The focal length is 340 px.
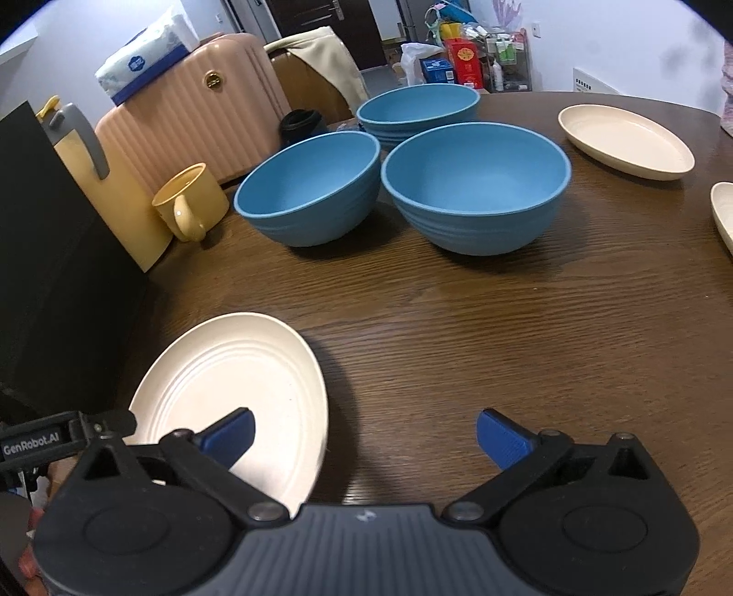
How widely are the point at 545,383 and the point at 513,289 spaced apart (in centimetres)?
8.2

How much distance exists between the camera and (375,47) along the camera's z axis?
3.220 meters

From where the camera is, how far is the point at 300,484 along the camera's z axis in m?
0.194

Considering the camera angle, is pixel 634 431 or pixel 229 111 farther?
pixel 229 111

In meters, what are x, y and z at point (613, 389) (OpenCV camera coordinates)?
(0.165, 0.042, 0.187)

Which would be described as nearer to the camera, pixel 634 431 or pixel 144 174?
pixel 634 431

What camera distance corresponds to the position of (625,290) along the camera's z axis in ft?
0.721

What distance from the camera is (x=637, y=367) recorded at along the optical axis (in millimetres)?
187

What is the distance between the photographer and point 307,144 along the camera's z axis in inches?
13.27

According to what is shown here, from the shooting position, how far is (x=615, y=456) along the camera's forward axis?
66 mm

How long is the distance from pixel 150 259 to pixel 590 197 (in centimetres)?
57.6

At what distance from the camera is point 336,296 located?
0.293 m

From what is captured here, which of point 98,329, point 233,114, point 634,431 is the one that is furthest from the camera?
point 233,114

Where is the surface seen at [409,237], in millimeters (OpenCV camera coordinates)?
(36, -84, 310)

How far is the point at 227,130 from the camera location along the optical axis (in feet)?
1.350

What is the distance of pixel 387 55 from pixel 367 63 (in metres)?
0.294

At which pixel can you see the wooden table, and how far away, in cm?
[504, 321], 23.8 cm

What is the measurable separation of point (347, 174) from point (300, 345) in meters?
0.209
